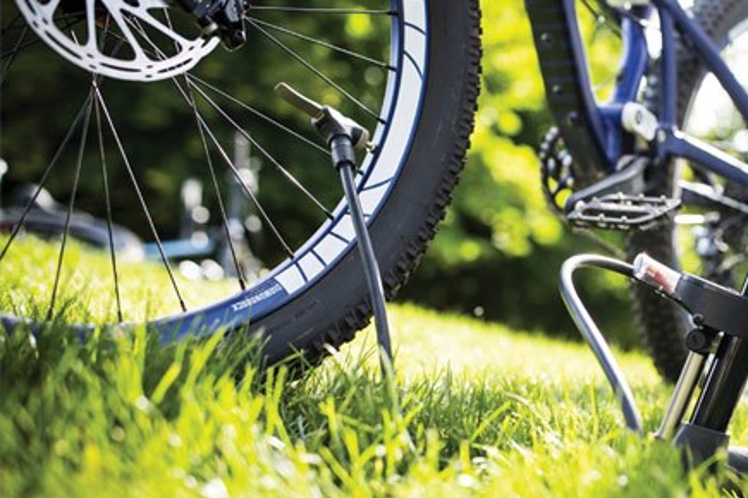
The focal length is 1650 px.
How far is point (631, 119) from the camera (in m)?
1.697
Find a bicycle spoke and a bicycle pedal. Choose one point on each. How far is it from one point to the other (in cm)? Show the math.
Bicycle spoke: at (140, 198), depth: about 134.3 cm
Bicycle pedal: at (623, 212), depth: about 166.8 cm
Gap in the image plane: about 43.4 cm
Depth gap = 166.8 - 134.3 = 32.5 cm
Straight-line distance = sqrt(gap in the image plane^2 + depth gap^2) = sqrt(43.4^2 + 32.5^2) = 54.2 cm
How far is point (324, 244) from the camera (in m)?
1.317
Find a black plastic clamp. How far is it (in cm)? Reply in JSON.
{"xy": [709, 303], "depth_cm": 124.6}
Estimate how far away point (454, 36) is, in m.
1.329
